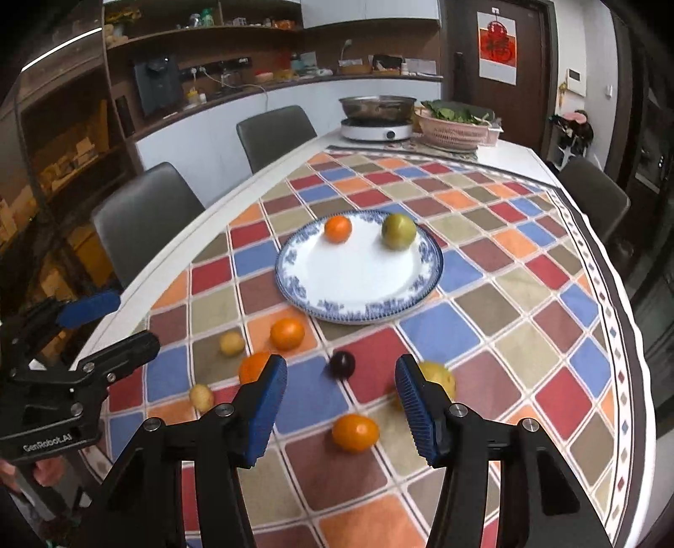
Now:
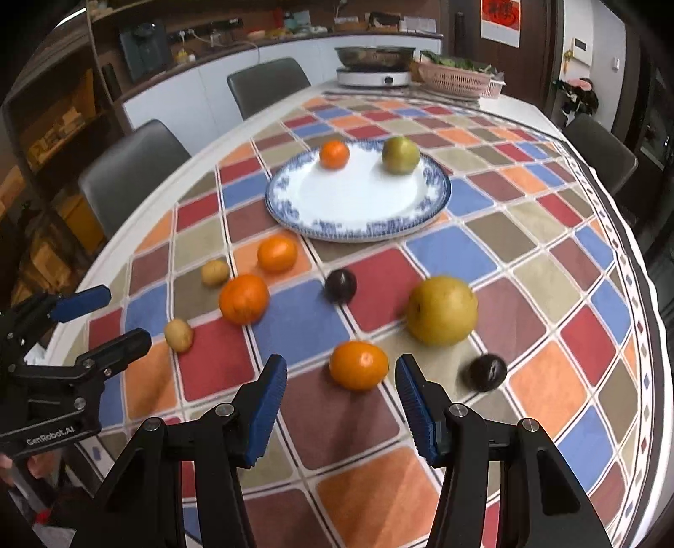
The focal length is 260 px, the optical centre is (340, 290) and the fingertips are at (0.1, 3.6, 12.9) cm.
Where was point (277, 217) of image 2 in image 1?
[286, 294]
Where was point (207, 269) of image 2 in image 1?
[224, 339]
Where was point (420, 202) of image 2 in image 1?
[414, 281]
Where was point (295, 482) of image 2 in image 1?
[303, 520]
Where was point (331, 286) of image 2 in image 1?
[334, 365]
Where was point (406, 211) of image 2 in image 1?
[401, 292]
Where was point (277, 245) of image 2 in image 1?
[287, 324]
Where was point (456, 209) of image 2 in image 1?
[446, 285]
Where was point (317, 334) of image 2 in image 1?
[322, 404]
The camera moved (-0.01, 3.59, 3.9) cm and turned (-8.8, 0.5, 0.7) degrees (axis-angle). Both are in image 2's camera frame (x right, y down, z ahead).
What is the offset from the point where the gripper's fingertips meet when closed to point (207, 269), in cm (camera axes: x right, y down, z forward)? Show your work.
Same point in image 1: (224, 339)
Lens distortion: too large to triangulate
Estimated depth ≈ 21.5 cm
Right of the camera ≈ -12.2 cm
Down from the camera ≈ -1.9 cm
Offset = (right, down, depth) − fingertips = (-12.2, -1.9, 21.5) − (0.1, 3.6, 12.9) = (-12.3, -5.5, 8.6) cm
Between the fingers? no
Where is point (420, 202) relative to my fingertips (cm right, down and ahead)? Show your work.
Same point in image 1: (414, 281)
Lens distortion: too large to triangulate
Estimated depth ≈ 25.9 cm
Right of the camera ≈ 8.5 cm
Down from the camera ≈ -9.5 cm
Offset = (right, down, depth) − fingertips = (8.5, -9.5, 25.9) − (0.1, 3.6, 12.9) = (8.4, -13.1, 13.0) cm
Between the fingers? no
